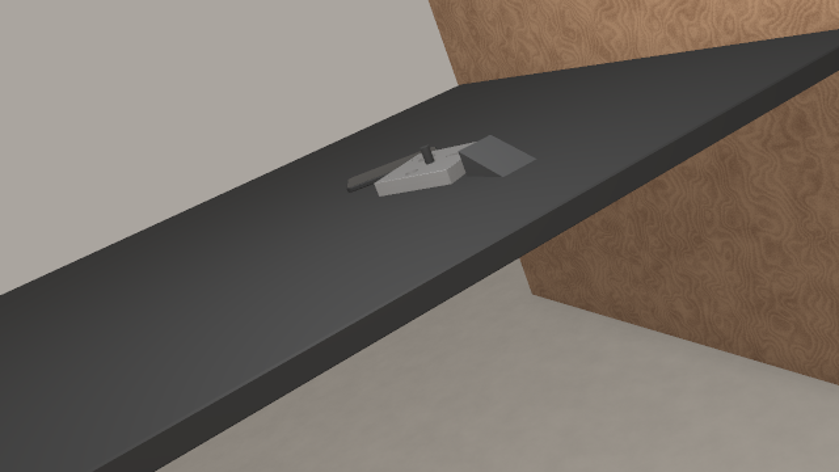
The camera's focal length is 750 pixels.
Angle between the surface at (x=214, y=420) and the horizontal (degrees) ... 90°
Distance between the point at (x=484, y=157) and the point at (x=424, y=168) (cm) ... 10.8 centimetres
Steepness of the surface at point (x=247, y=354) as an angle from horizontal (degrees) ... 0°
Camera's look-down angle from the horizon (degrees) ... 17°
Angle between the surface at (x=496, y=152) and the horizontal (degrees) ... 23°
